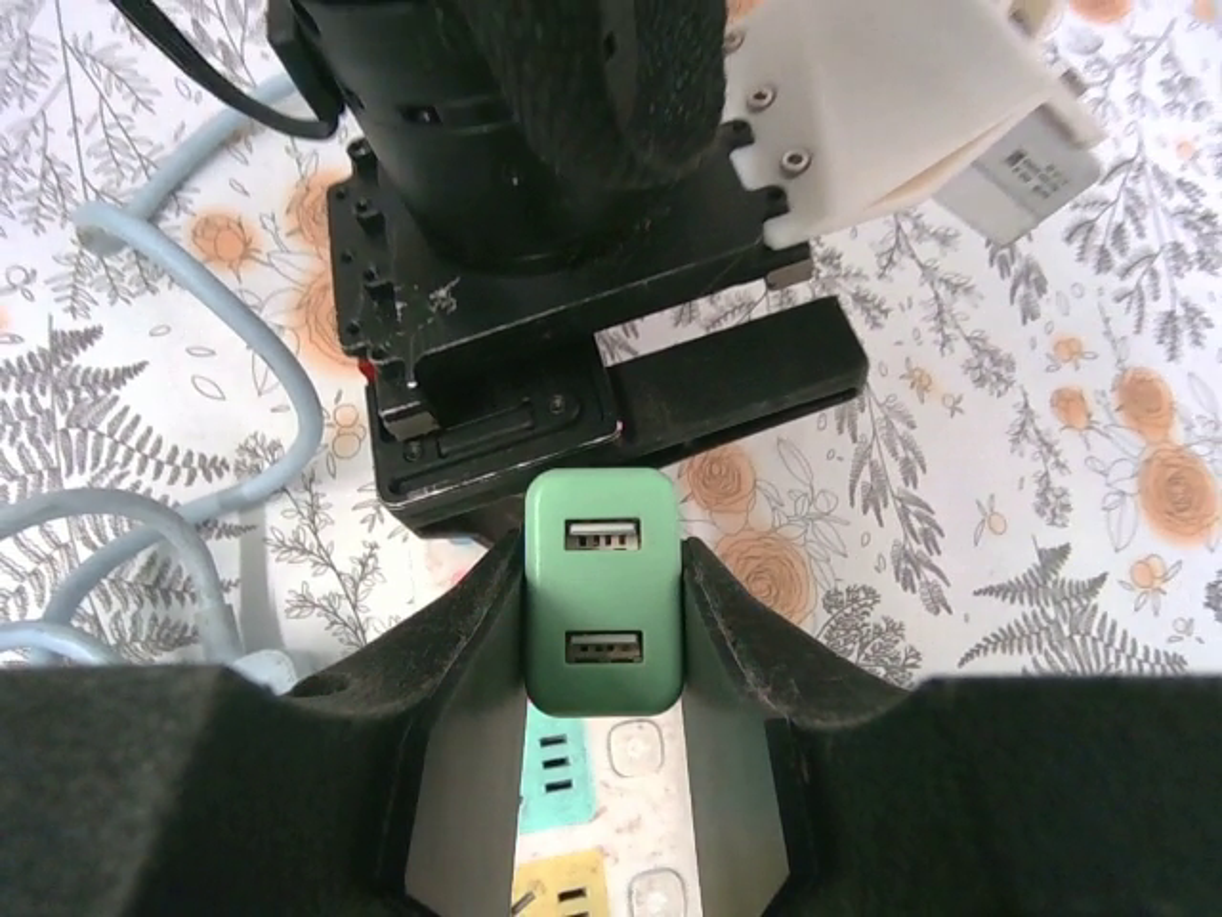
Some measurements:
[INFO] the green plug - width: 25 millimetres.
[INFO] the green plug longest visible dimension: 39 millimetres.
[INFO] more remote of the green plug and the strip: The strip.
